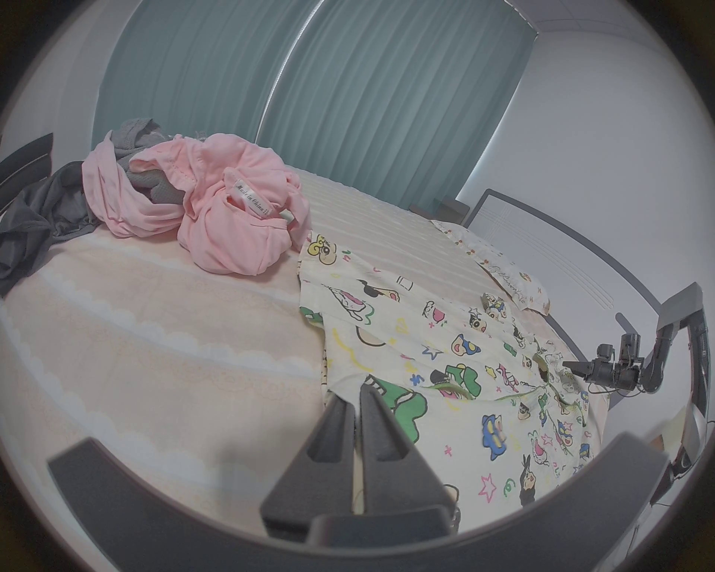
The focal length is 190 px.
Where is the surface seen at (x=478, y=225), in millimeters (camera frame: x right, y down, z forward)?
(894, -444, 1227)

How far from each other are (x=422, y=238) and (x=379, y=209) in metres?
0.25

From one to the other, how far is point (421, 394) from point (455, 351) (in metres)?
0.14

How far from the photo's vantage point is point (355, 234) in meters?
0.41

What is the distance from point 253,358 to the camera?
124mm

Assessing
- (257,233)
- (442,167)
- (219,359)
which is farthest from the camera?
(442,167)

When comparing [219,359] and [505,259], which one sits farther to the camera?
[505,259]

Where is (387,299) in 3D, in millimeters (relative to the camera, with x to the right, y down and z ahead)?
(39, 16, 235)

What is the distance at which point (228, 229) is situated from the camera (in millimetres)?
158

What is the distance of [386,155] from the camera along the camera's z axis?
1.23 metres

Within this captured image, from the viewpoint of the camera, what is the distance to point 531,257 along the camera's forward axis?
2.770ft

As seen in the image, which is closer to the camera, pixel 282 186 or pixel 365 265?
pixel 282 186

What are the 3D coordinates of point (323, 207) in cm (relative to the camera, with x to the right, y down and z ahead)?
(-8.6, -20.7, 48.7)

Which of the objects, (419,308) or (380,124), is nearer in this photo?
(419,308)

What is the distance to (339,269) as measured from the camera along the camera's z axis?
0.25m

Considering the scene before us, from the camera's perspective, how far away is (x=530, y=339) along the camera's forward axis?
330 mm

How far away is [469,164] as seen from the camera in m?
1.35

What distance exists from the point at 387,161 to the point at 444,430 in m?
1.55

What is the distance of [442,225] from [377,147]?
2.422 ft

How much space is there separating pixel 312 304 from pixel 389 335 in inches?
3.28

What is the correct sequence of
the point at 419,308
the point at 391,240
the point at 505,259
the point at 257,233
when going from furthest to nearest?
the point at 505,259 → the point at 391,240 → the point at 419,308 → the point at 257,233

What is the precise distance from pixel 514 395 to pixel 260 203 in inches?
14.49

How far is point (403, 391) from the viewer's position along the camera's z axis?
10.3cm
